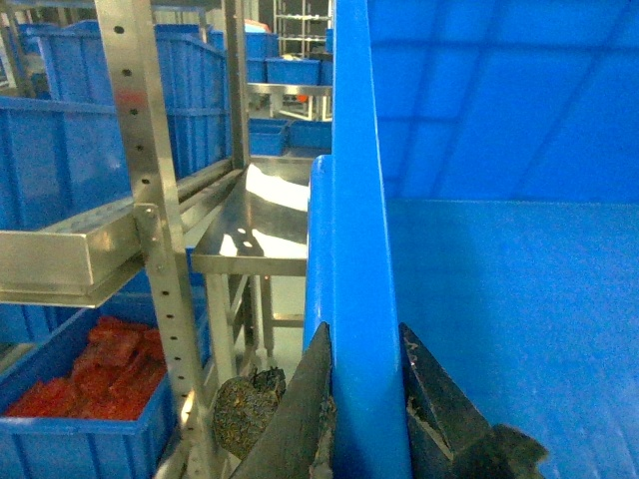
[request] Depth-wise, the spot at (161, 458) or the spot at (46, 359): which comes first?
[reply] the spot at (161, 458)
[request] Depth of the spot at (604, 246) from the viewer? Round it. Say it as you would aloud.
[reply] thirty centimetres
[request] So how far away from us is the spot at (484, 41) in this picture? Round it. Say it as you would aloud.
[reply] twenty centimetres
